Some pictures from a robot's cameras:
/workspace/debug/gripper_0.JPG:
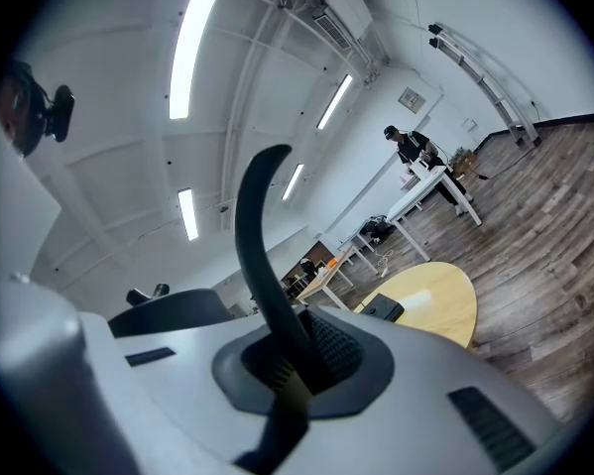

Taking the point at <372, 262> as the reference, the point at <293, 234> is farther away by 222 centimeters.
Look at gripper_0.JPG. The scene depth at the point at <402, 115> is 253 centimeters.
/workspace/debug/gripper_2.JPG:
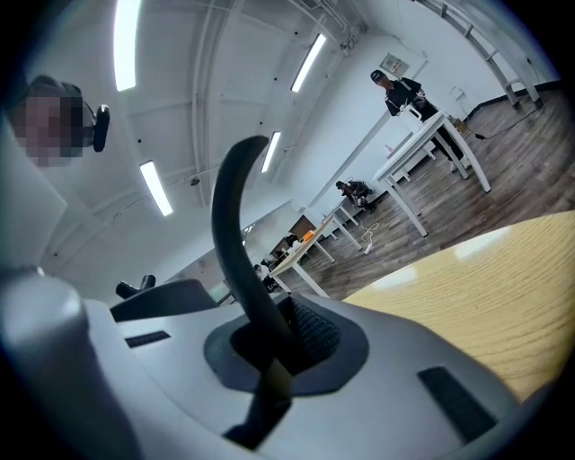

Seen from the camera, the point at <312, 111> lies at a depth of 322 centimeters.
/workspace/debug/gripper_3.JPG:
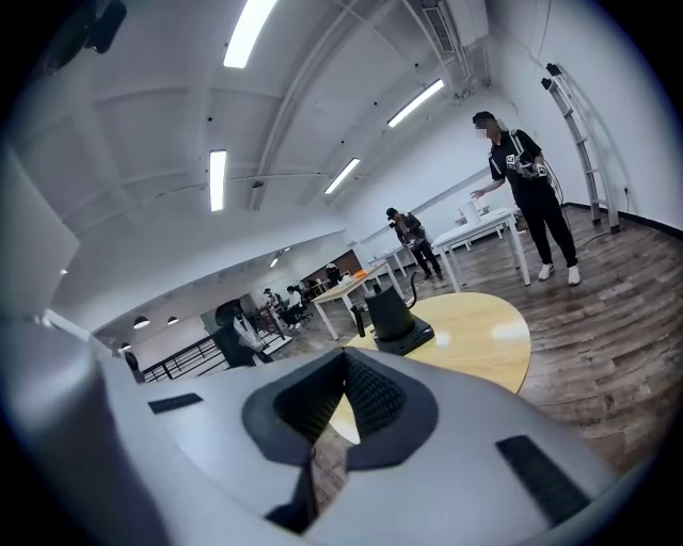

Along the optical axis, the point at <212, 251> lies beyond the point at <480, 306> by 276 centimeters.
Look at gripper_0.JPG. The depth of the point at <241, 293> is 574 centimeters.
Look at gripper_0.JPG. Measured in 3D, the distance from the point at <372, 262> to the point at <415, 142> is 260 centimeters.
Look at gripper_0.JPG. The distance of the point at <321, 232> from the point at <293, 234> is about 115 centimeters.
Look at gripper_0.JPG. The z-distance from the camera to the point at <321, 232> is 576 centimeters.
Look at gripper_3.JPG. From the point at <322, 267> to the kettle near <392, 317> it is 561 centimeters.
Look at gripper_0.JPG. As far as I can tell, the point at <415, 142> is 147 centimeters from the camera.
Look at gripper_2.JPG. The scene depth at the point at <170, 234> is 309 centimeters.
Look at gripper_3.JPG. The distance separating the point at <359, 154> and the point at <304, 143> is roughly 159 centimeters.
